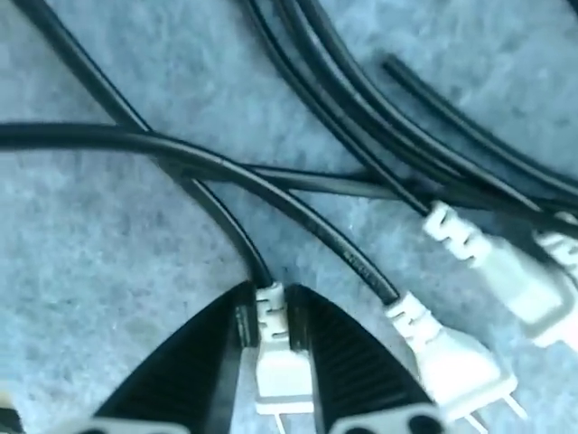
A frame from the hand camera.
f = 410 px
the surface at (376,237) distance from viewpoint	0.13 metres
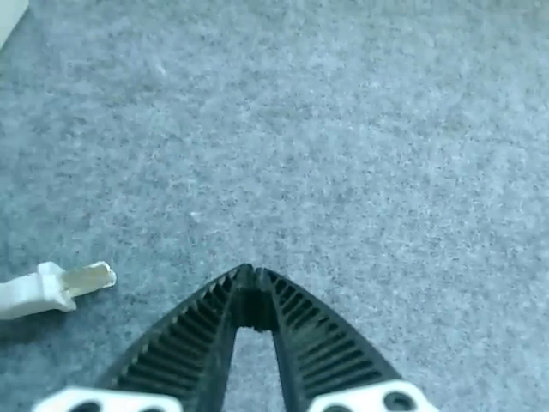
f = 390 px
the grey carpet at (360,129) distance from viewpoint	0.18 metres
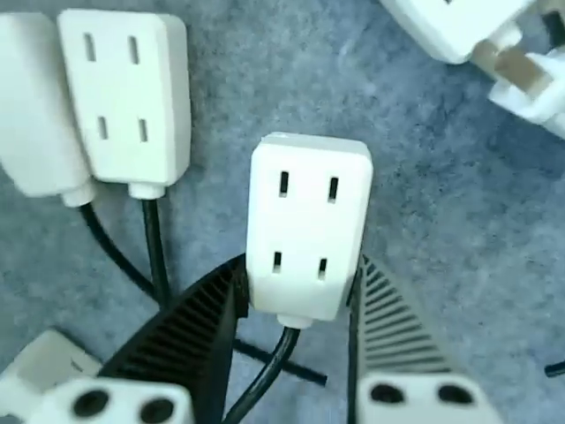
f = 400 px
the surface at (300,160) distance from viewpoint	0.10 metres
